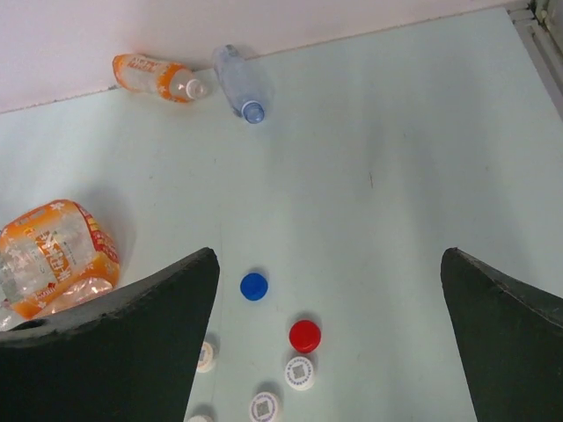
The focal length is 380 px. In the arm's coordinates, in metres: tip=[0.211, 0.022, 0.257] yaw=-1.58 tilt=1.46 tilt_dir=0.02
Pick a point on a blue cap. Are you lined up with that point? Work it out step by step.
Blue cap: at (255, 286)
Where the gripper would land if it went straight down: (391, 372)
Error right in the picture ~ -0.143 m
Error up in the picture ~ 0.096 m
Picture right, in the arm's axes = (cos(yaw), sin(yaw)) = (cos(-1.58), sin(-1.58)) = (-0.009, -1.000)
Picture up, in the arm's axes = (-sin(yaw), cos(yaw)) = (1.000, -0.009)
Move = error right * picture right + error up * picture up = -0.143 * (-0.009, -1.000) + 0.096 * (1.000, -0.009) = (0.097, 0.142) m
Target = tip + move = (0.211, 0.022) + (0.097, 0.142) = (0.308, 0.164) m
Length of the move = sqrt(0.097**2 + 0.142**2) = 0.172 m
Lined up (within 0.02 m)? 0.172 >= 0.02, so no
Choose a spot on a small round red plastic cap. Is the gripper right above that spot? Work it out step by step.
Small round red plastic cap: at (303, 331)
Where the gripper would land if it went straight down: (391, 372)
Error right in the picture ~ -0.084 m
Error up in the picture ~ 0.041 m
Picture right, in the arm's axes = (cos(yaw), sin(yaw)) = (cos(-1.58), sin(-1.58)) = (-0.009, -1.000)
Picture up, in the arm's axes = (-sin(yaw), cos(yaw)) = (1.000, -0.009)
Move = error right * picture right + error up * picture up = -0.084 * (-0.009, -1.000) + 0.041 * (1.000, -0.009) = (0.042, 0.084) m
Target = tip + move = (0.211, 0.022) + (0.042, 0.084) = (0.253, 0.106) m
Length of the move = sqrt(0.042**2 + 0.084**2) = 0.094 m
Lined up (within 0.02 m)? 0.094 >= 0.02, so no
